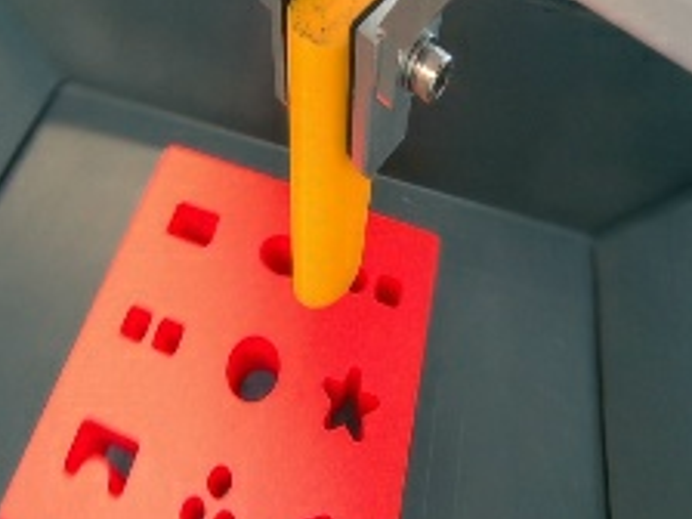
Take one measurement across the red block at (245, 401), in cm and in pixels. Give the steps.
Real span ≈ 22.6 cm
Edges: (77, 343), (407, 457)
Span in the image = √((407 - 77)² + (457 - 343)²) = 349 px
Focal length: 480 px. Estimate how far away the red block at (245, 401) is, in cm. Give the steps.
Depth = focal length · real span / span in the image = 480 · 22.6 / 349 = 31.1 cm
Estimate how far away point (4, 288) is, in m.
0.396
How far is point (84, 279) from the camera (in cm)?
40.1
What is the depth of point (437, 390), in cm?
36.7
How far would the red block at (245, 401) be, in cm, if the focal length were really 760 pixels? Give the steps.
Depth = focal length · real span / span in the image = 760 · 22.6 / 349 = 49.2 cm
